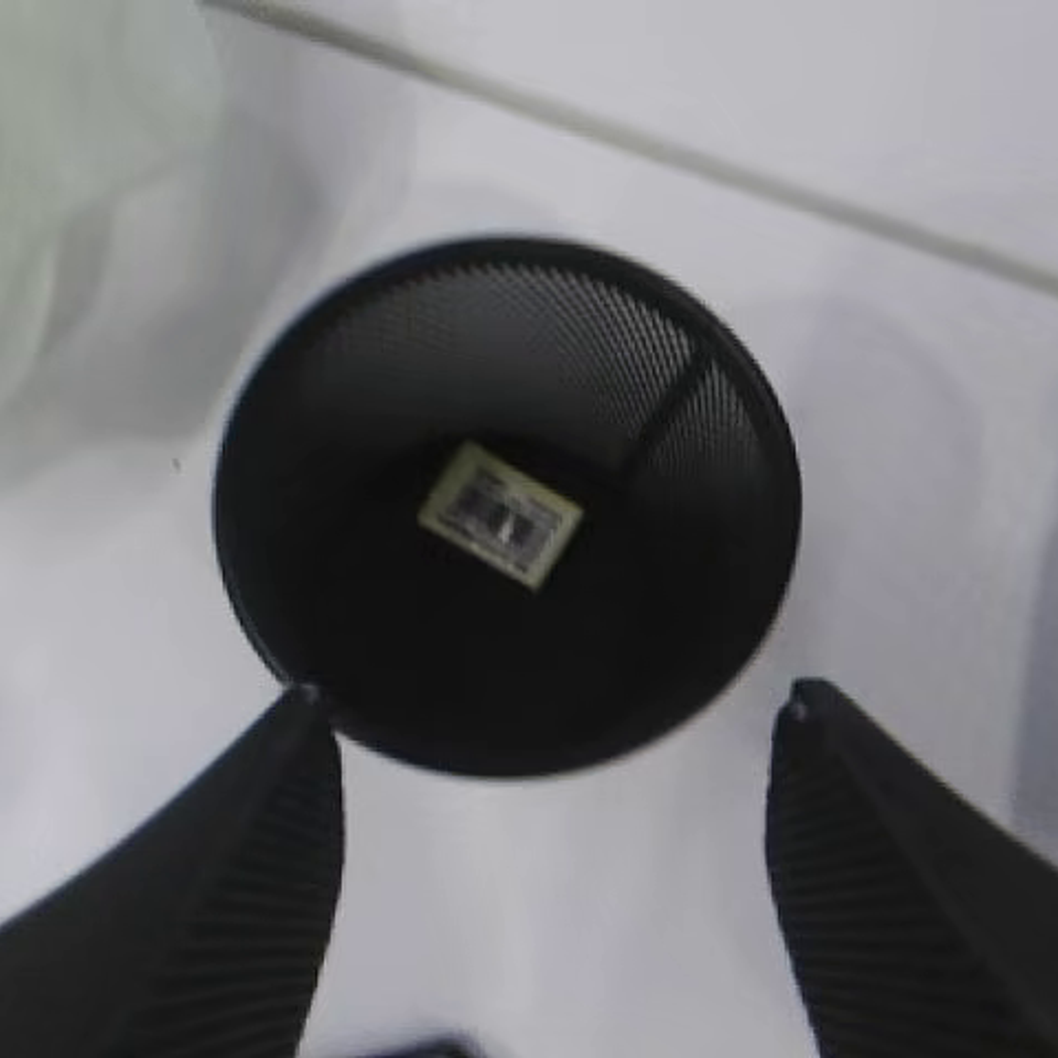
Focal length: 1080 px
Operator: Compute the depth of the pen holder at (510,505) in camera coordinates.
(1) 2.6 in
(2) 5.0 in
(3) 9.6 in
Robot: 3
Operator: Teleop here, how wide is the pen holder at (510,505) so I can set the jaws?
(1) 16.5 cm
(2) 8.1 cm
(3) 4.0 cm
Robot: 2
